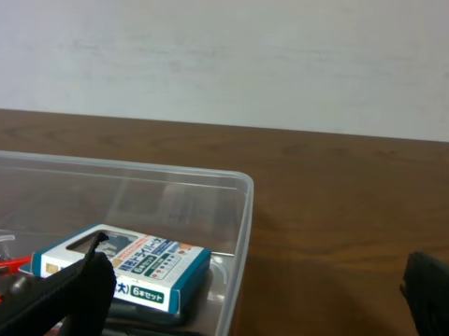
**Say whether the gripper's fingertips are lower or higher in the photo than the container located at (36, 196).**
In the photo, the gripper's fingertips appear lower than the container located at (36, 196).

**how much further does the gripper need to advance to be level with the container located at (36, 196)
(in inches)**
7 in or so.

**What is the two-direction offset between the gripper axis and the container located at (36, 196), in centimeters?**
Move the gripper 22 cm left and 8 cm down.

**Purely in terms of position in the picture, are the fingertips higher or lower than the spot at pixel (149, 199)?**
In the picture, the fingertips appear lower than the spot at pixel (149, 199).

